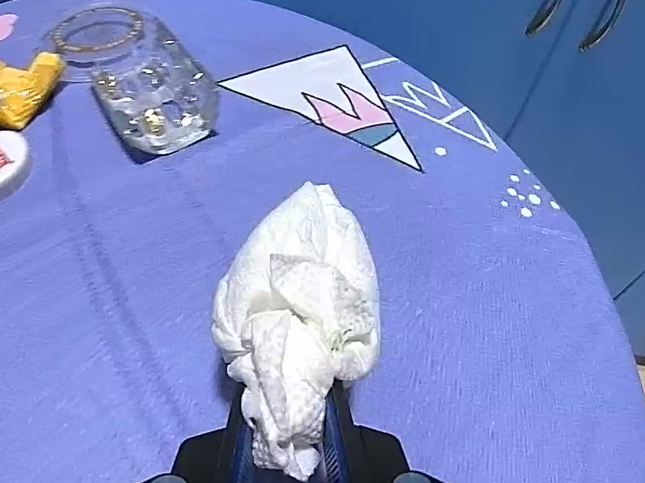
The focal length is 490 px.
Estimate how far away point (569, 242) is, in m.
0.216
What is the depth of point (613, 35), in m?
0.329
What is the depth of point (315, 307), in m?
0.118
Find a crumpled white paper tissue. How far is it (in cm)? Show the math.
Position in the image: (301, 305)
Edge pixels: (219, 284), (371, 370)
Size in pixels = sqrt((371 - 219)^2 + (370 - 284)^2) = 175 px
Real size: about 4.6 cm
Distance from the camera = focal length * real size / size in pixels = 490 * 4.6 / 175 = 12.9 cm
